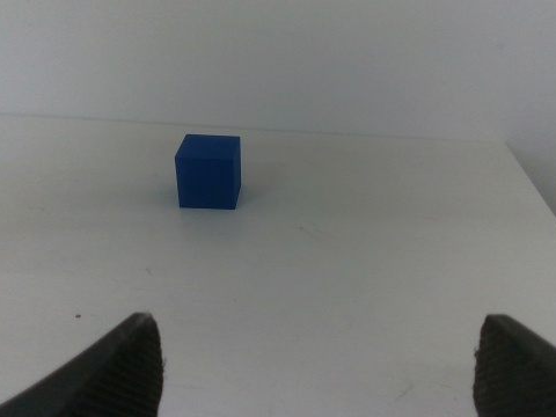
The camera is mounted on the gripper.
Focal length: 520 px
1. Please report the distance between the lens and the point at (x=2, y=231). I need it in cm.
I'd say 43.4 centimeters.
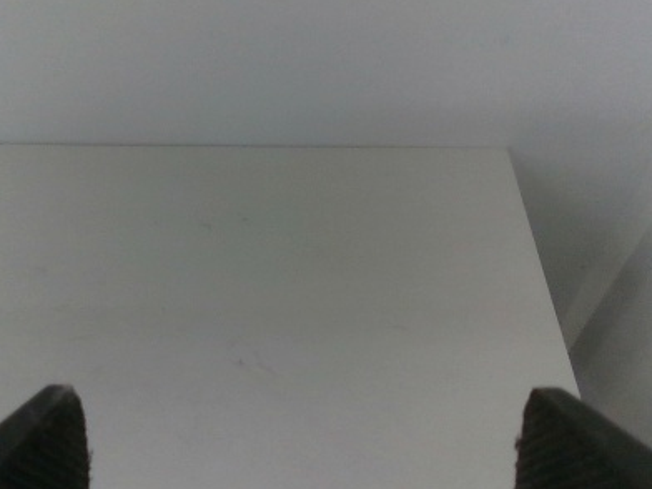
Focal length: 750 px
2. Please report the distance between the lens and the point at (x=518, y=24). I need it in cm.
I'd say 59.7 centimeters.
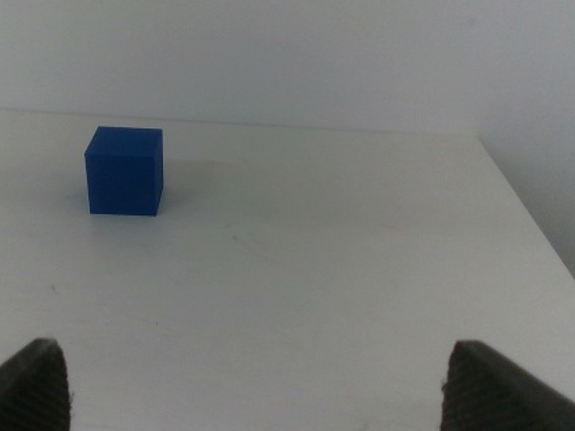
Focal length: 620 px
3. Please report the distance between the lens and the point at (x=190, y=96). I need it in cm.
I'd say 63.3 centimeters.
